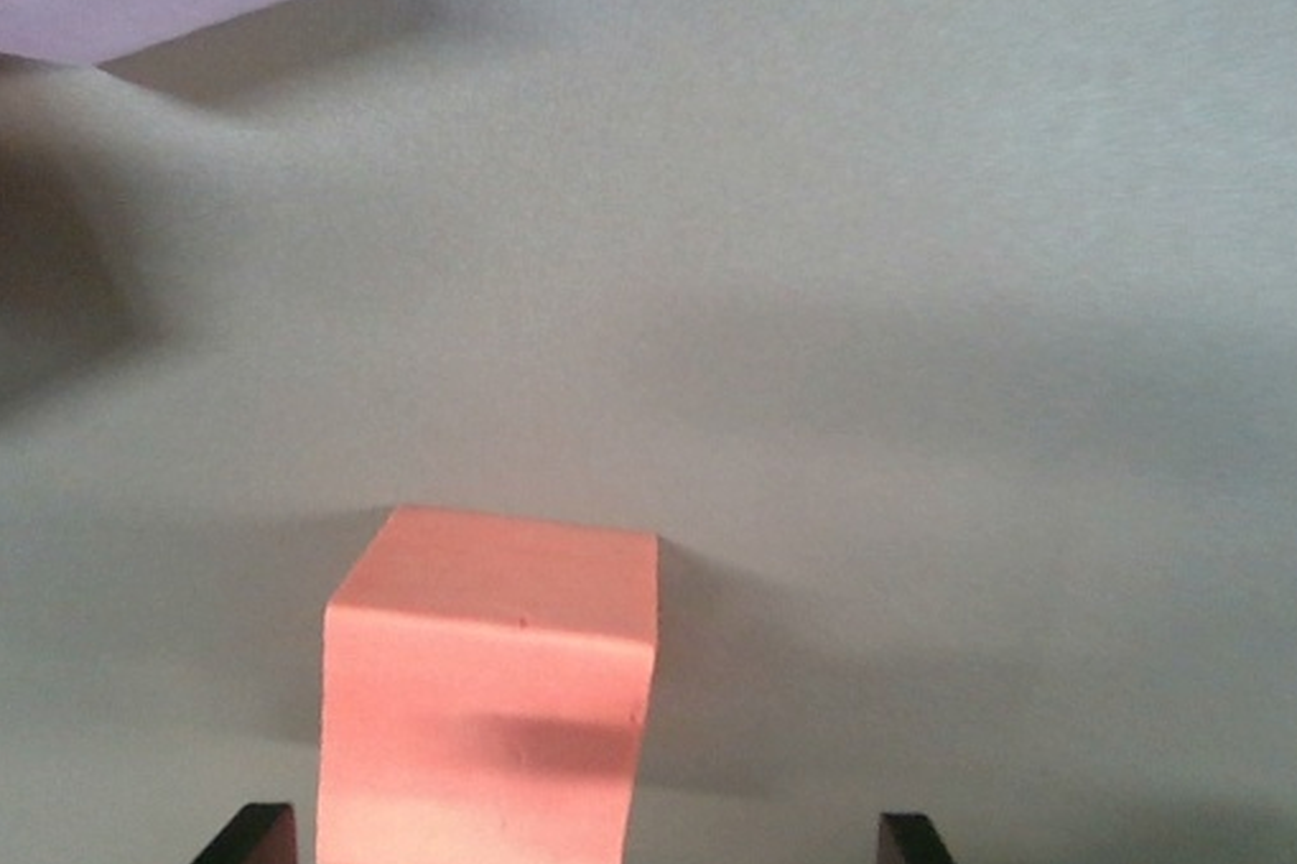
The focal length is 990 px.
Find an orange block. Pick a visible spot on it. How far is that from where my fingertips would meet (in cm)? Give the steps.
Where the fingertips would meet: pixel (588, 863), depth ≈ 16.4 cm
Orange block: pixel (493, 643), depth ≈ 18.2 cm
Forward = object depth − fingertip depth = 18.2 − 16.4 = 1.8 cm
Right of the fingertips ≈ -1.9 cm
Down from the fingertips ≈ -3.4 cm
Total distance = √(forward² + right² + down²) = √(1.8² + (-1.9)² + (-3.4)²) = 4.3 cm
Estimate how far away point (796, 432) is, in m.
0.230
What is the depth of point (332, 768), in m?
0.190
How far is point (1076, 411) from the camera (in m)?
0.228
